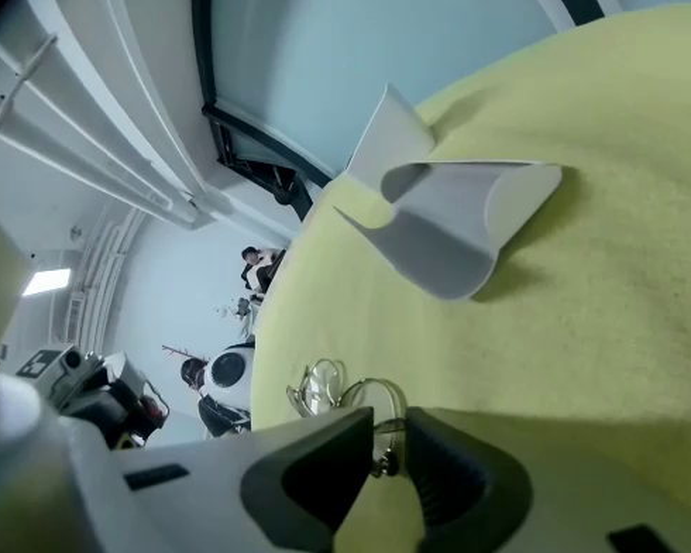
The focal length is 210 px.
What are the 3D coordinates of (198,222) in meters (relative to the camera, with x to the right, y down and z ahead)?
(-2.011, -0.759, 2.684)

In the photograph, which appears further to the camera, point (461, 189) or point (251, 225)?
point (251, 225)

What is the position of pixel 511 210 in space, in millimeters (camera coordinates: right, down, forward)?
(78, -34, 83)

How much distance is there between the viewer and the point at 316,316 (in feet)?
0.93

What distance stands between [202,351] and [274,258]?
1646 millimetres

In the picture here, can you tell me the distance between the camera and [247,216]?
2.67m

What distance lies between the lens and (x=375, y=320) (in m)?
0.16

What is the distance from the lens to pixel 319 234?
52.6 cm

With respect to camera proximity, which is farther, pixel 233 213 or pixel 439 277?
pixel 233 213

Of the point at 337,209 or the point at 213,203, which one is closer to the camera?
the point at 337,209

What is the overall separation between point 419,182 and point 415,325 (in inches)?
6.24

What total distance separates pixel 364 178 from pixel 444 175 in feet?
0.45

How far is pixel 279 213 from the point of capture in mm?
2280

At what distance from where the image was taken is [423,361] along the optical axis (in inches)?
4.23

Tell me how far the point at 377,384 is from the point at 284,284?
0.56 metres

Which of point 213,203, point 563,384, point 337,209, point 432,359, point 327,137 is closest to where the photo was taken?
point 563,384

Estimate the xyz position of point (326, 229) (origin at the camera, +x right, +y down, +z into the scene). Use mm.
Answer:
(-44, -108, 490)

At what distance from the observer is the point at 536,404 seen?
50mm

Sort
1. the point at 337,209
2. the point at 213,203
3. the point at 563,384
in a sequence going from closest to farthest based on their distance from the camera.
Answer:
the point at 563,384, the point at 337,209, the point at 213,203

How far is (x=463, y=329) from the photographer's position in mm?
96

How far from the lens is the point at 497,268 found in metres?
0.09

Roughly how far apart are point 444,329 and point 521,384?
0.05 metres

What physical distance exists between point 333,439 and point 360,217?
0.30 m
